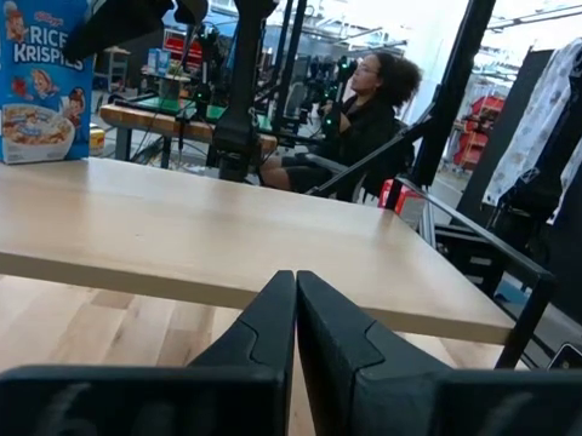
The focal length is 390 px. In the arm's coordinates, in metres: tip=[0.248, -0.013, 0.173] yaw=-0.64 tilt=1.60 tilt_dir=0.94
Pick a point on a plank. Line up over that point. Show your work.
Plank: at (176, 230)
Spot straight below the gripper: (271, 408)
Error right in the picture ≈ -0.057 m
Error up in the picture ≈ 0.123 m
Picture right, in the arm's axes = (cos(yaw), sin(yaw)) = (cos(-0.64), sin(-0.64)) = (0.802, -0.597)
Picture up, in the arm's axes = (-sin(yaw), cos(yaw)) = (0.597, 0.802)
Move = error right × picture right + error up × picture up = -0.057 × (0.802, -0.597) + 0.123 × (0.597, 0.802) = (0.028, 0.133) m
Target = tip + move = (0.248, -0.013) + (0.028, 0.133) = (0.276, 0.120) m
Length of the move = √(0.028² + 0.133²) = 0.136 m
Lined up already (within 0.02 m)? 0.136 ≥ 0.02, so no
